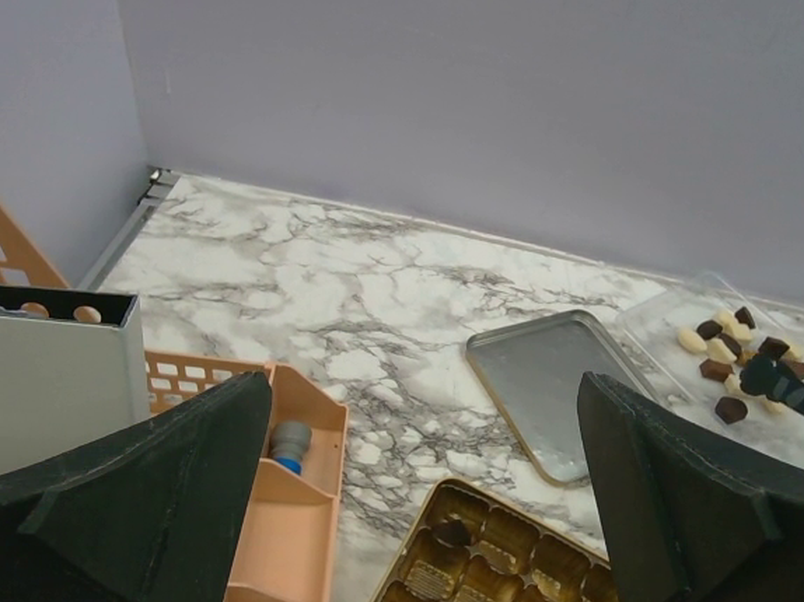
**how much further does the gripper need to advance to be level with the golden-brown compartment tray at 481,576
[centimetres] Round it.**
3

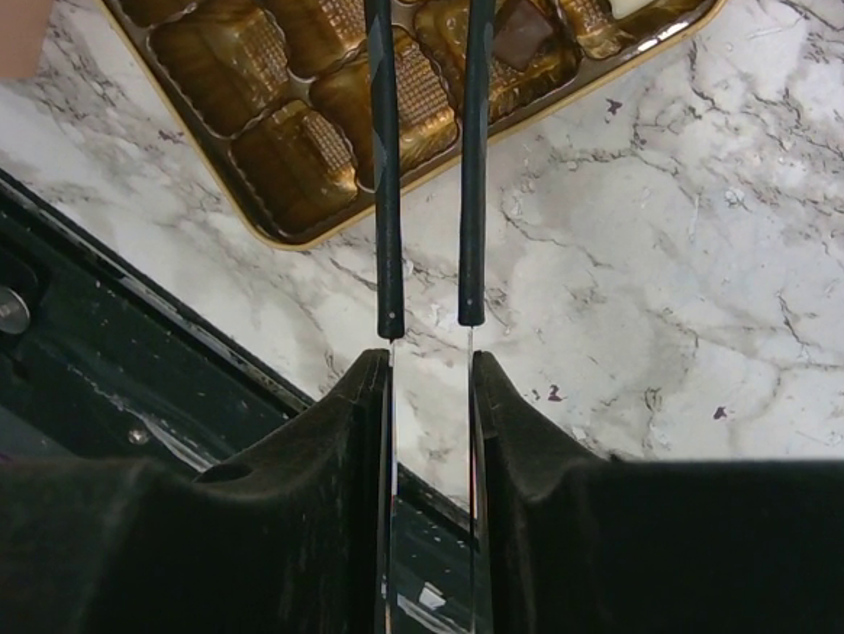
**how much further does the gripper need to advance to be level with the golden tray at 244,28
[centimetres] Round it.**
15

